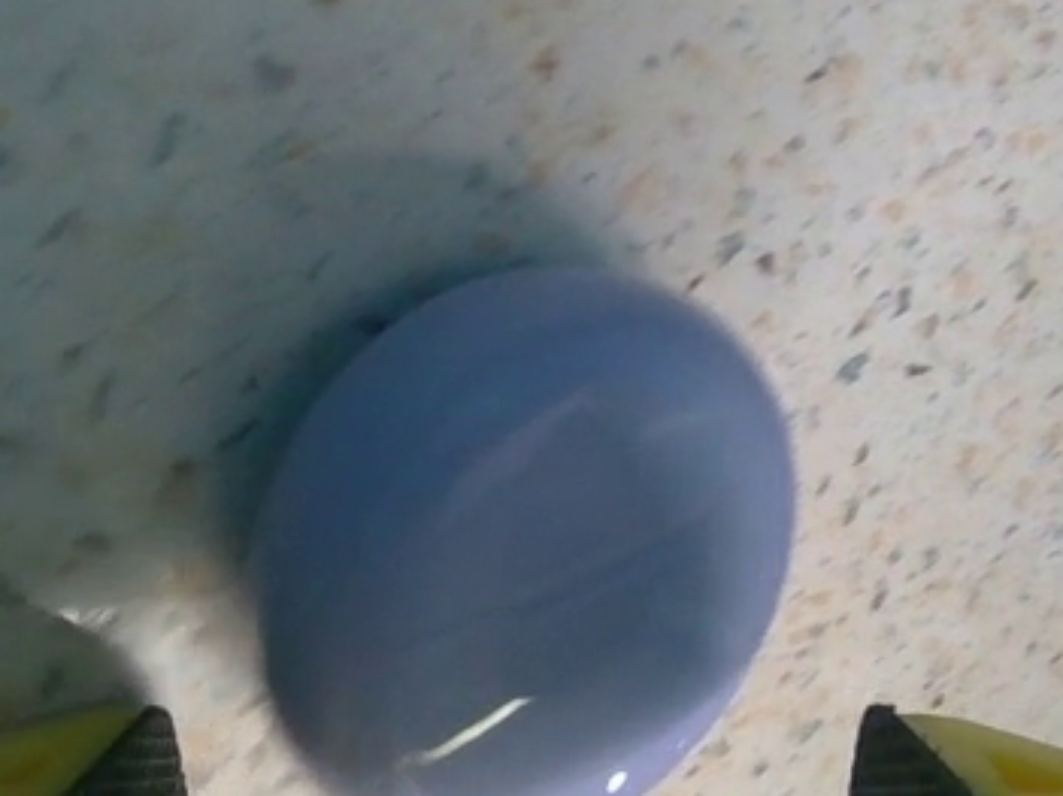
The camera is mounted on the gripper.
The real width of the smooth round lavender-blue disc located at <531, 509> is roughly 5cm.
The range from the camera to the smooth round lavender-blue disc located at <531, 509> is 8cm.
